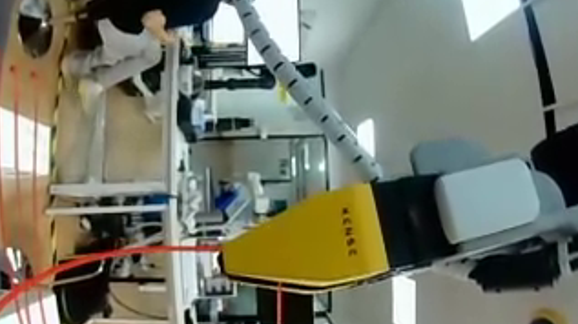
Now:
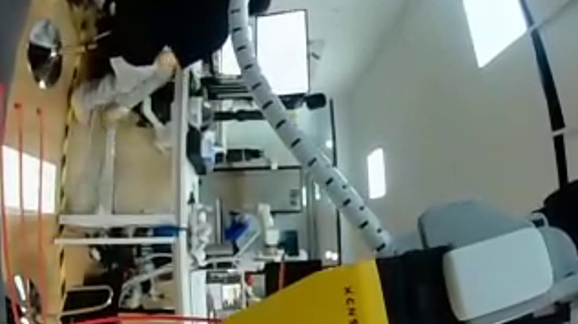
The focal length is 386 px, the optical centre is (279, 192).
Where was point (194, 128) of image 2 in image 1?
[184, 96]
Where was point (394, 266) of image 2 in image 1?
[388, 191]
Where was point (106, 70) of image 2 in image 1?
[95, 40]
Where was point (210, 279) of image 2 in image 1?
[200, 247]
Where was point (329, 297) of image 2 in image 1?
[326, 219]
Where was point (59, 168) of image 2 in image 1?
[51, 135]
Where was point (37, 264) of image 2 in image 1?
[30, 233]
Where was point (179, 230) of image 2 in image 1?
[169, 197]
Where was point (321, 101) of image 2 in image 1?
[312, 70]
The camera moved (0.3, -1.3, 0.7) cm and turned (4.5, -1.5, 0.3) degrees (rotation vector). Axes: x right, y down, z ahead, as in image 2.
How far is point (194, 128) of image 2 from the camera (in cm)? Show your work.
In image 1: (184, 96)
Lens distortion: small
Corrected for the turn = (184, 96) rotated by (-4.5, 1.5, -0.3) degrees = (196, 129)
Parallax in x = 196 - 194 = 2 px, too small to triangulate
Depth ≈ 198.4 cm
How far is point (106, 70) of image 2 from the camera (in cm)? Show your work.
In image 1: (95, 40)
Lens distortion: too large to triangulate
Depth ≈ 244.8 cm
